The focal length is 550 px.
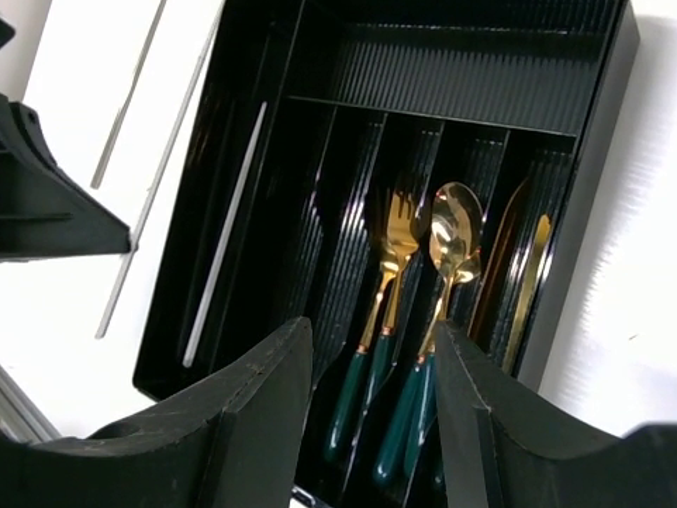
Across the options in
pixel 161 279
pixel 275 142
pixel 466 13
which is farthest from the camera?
pixel 161 279

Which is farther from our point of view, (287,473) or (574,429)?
(287,473)

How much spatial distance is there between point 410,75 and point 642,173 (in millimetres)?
170

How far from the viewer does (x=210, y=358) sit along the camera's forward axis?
18.64 inches

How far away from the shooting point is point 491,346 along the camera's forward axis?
32.5cm

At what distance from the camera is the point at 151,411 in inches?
3.46

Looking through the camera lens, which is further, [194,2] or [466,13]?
[194,2]

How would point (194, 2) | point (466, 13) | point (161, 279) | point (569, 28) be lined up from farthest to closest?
point (194, 2), point (161, 279), point (466, 13), point (569, 28)

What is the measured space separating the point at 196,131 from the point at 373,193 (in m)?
0.169

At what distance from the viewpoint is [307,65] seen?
1.319ft

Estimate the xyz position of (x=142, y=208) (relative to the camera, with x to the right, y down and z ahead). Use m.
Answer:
(-0.187, -0.043, 0.552)

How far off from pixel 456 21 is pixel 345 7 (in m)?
0.082

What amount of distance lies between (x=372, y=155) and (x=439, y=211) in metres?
0.091

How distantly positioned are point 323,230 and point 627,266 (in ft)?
0.659

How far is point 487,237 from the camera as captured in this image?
311 mm

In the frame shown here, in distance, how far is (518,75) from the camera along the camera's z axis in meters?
0.333

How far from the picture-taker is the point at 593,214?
0.303m

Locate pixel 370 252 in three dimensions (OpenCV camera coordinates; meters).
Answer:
(0.022, -0.001, 0.372)

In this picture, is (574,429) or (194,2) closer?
(574,429)

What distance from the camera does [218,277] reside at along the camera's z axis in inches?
18.75

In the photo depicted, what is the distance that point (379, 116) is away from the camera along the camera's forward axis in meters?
0.377

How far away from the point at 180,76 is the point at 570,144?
1.265 feet

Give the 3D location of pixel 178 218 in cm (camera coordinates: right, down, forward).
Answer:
(-12.6, -2.8, 45.0)
